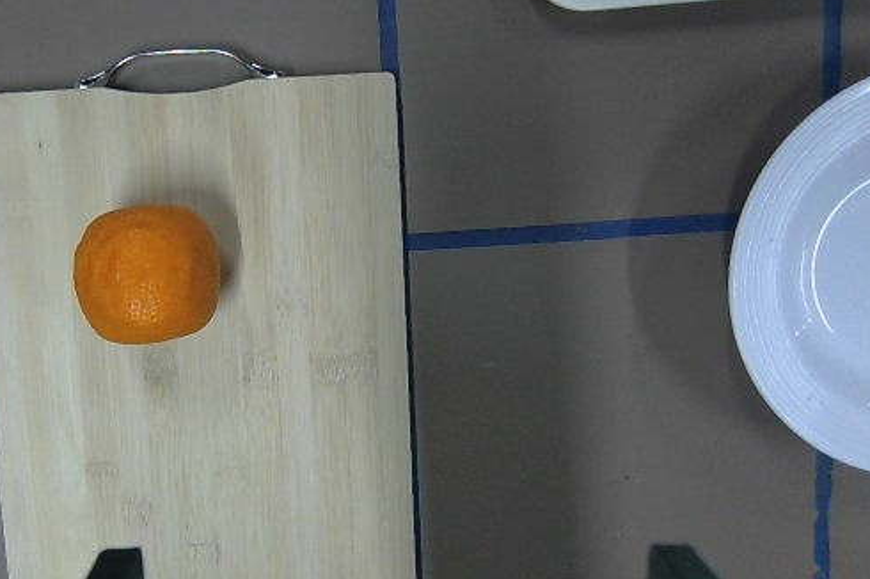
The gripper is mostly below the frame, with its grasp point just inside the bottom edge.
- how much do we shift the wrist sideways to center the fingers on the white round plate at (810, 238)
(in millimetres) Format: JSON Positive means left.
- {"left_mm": -249}
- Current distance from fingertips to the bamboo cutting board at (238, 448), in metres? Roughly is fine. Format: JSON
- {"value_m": 0.32}
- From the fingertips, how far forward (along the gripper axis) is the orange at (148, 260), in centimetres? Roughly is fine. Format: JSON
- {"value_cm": 24}
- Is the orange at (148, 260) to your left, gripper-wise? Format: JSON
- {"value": true}
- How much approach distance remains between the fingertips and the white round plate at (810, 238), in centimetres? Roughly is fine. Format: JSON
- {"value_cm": 29}
